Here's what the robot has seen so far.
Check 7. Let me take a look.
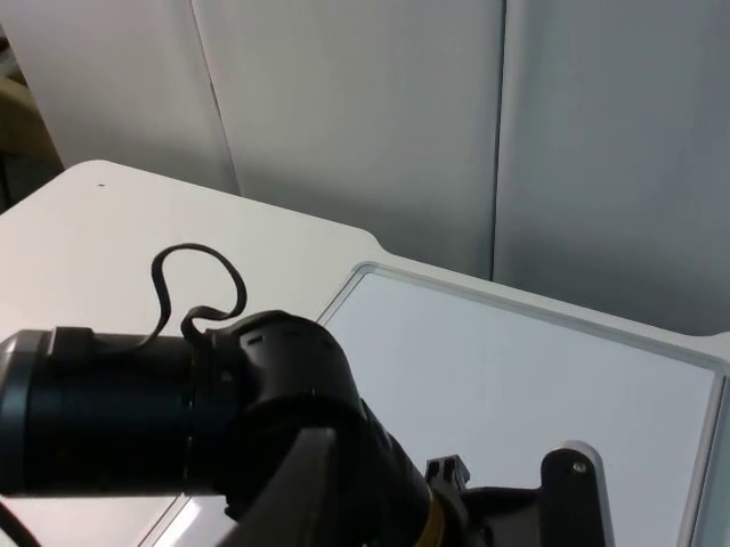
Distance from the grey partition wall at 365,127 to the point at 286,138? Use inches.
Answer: Around 5.1 inches.
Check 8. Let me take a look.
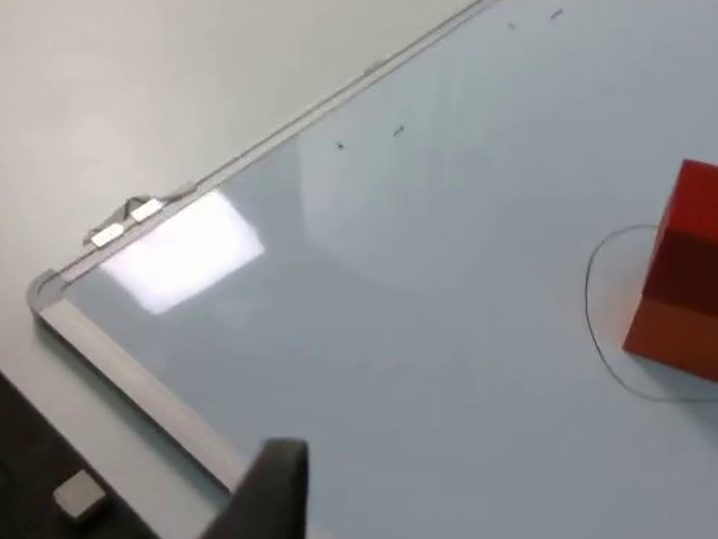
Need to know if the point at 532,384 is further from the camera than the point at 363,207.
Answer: No.
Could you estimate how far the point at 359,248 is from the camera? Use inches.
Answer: Around 20.9 inches.
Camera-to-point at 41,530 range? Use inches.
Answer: Around 50.7 inches.
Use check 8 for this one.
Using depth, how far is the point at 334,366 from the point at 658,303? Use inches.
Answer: Around 6.5 inches.
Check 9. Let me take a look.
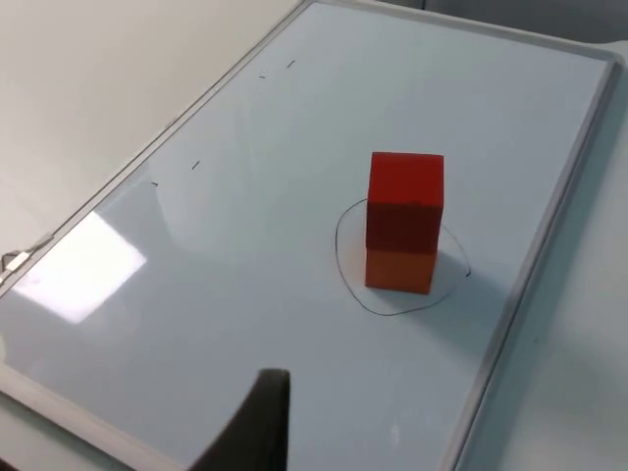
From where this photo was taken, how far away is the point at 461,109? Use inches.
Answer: Around 24.0 inches.
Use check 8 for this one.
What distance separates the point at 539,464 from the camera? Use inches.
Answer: Around 17.0 inches.
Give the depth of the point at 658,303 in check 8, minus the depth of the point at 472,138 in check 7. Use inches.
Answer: -12.2 inches.
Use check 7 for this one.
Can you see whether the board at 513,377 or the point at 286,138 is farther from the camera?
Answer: The point at 286,138.
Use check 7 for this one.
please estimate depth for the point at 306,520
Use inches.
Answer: Around 3.3 inches.
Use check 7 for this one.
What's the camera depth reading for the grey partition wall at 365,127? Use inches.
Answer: Around 32.0 inches.
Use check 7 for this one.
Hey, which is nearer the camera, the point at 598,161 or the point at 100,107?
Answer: The point at 598,161.
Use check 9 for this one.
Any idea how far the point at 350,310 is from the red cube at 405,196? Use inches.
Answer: Around 4.3 inches.
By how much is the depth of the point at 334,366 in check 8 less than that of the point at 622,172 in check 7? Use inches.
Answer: 8.0 inches.
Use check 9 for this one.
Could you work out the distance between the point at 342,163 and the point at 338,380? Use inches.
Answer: Around 9.0 inches.
